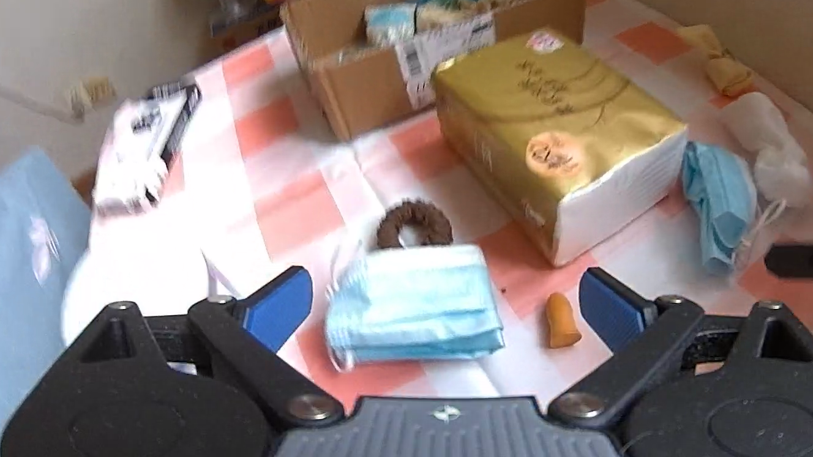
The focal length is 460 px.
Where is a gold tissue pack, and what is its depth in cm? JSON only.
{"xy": [572, 147], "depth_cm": 21.9}
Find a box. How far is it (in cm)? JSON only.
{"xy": [371, 89], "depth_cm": 30.8}
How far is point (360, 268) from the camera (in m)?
0.215
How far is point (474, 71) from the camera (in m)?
0.273
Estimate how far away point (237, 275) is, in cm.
26.7
